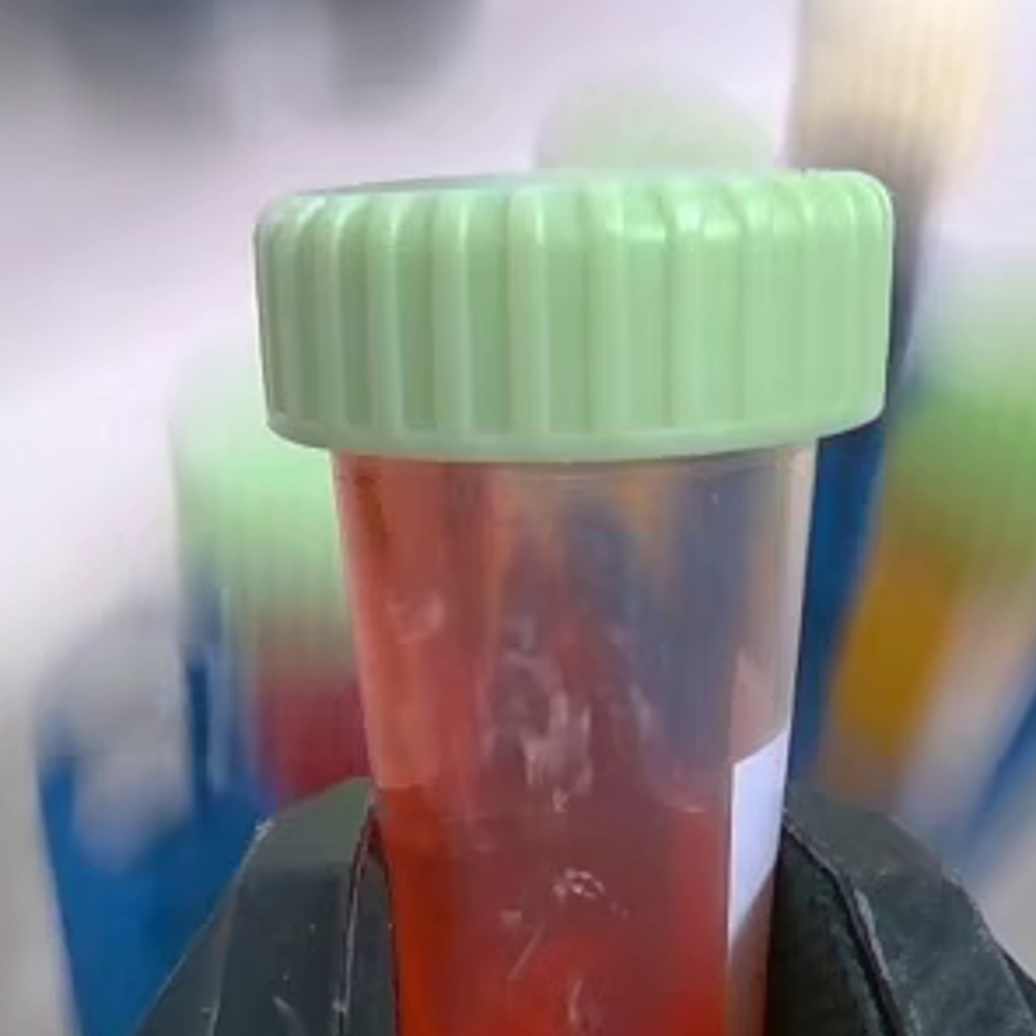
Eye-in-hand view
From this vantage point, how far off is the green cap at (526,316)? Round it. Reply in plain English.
I'd estimate 7 cm.
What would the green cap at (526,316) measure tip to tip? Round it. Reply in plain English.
Roughly 3 cm at its longest.
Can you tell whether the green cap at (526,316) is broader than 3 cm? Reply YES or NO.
NO
